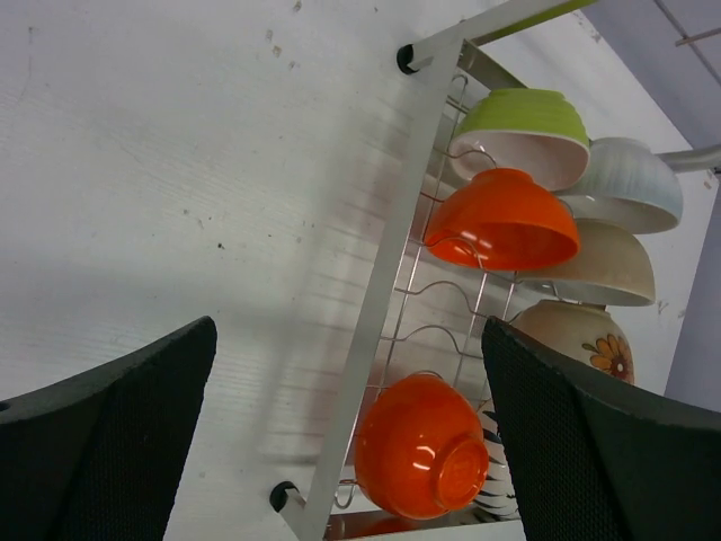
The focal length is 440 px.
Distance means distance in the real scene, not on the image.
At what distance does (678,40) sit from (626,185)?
317 millimetres

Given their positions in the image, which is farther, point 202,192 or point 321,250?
point 321,250

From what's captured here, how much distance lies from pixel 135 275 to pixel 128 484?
21.3 cm

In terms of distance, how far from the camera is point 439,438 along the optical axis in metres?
0.304

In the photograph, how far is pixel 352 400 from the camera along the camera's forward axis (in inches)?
11.80

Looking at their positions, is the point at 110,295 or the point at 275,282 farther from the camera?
the point at 275,282

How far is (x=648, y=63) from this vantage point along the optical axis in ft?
1.864

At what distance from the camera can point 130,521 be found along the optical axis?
9.6 cm

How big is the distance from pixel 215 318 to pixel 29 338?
0.107 metres

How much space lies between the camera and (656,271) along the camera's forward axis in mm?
677

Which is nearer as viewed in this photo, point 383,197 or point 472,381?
point 383,197

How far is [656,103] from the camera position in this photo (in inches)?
24.74

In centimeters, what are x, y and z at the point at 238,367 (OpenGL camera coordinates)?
(-9.6, -7.0, -32.4)

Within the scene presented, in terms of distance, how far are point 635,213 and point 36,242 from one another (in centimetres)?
44.0

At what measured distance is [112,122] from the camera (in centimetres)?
26.4

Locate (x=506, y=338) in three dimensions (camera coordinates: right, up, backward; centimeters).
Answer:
(4.0, -1.9, -12.7)

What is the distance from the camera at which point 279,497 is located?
0.349 m

